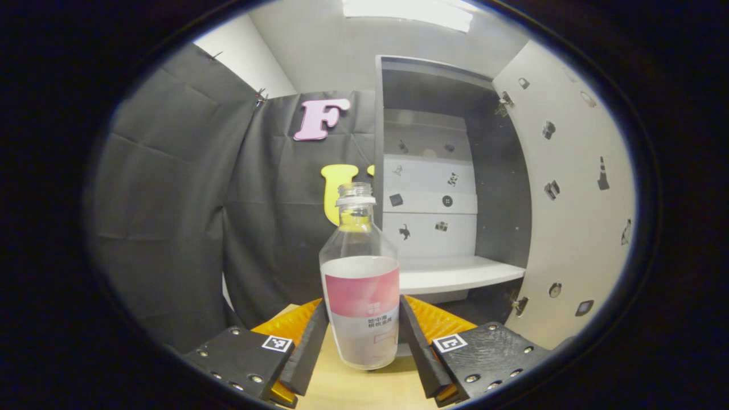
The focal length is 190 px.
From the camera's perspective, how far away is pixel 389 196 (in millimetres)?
612

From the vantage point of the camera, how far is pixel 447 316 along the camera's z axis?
0.090 meters

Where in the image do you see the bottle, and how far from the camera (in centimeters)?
(360,284), 10.6 centimeters

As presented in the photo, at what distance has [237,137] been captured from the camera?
86.0cm

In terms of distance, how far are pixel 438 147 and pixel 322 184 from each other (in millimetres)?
551

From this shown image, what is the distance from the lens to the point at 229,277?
0.760 metres

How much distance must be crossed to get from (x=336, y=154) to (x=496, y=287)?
0.930 m

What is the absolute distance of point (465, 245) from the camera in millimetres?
574

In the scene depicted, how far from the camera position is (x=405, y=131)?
2.123 feet

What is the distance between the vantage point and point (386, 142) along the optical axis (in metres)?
0.646

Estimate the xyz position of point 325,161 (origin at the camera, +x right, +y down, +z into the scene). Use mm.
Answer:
(-188, -262, 873)

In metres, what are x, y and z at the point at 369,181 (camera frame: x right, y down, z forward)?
(0.030, -0.138, 0.836)

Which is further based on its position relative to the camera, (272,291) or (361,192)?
(272,291)

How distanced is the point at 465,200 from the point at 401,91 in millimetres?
502

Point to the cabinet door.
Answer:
(570,199)

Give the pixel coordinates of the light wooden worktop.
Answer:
[352,386]

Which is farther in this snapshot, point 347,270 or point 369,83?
point 369,83

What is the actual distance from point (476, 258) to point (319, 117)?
1.115 meters

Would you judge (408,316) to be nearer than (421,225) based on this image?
Yes

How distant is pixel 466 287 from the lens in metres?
0.301
